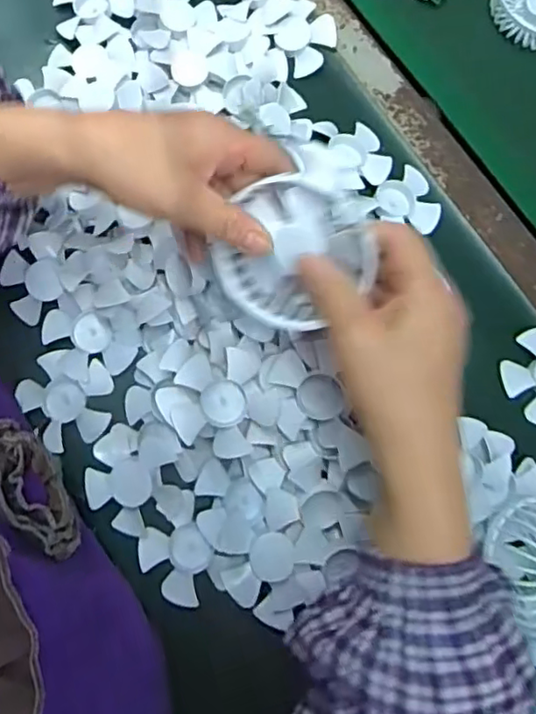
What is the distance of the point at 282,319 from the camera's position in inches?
14.38

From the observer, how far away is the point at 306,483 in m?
0.450

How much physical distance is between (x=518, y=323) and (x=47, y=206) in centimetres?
37.6

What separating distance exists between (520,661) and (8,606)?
0.728 feet

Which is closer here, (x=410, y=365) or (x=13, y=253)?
(x=410, y=365)

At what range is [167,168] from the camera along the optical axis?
0.305 meters

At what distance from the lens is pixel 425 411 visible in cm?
30.8

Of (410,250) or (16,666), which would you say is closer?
(16,666)

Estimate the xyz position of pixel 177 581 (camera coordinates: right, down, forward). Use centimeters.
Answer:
(-6.6, 15.2, 46.6)

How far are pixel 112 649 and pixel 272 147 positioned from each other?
0.273 m

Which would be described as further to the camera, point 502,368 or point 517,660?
point 502,368

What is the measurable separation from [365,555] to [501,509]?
0.546ft

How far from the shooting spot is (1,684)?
0.237m

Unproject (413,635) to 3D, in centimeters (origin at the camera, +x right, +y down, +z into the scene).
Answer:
(6.2, 11.8, 30.6)

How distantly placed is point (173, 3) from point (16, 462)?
15.64 inches

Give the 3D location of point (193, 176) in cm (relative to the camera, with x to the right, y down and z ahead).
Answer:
(-3.9, -9.5, 31.0)

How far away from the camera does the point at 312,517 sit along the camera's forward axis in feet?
1.485

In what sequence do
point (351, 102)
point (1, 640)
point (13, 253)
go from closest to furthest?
point (1, 640) < point (13, 253) < point (351, 102)

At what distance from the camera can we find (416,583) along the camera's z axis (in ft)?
1.019

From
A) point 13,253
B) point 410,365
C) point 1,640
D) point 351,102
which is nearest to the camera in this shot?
point 1,640

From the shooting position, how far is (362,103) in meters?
0.508

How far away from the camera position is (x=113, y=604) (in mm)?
367

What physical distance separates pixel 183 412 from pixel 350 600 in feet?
0.520
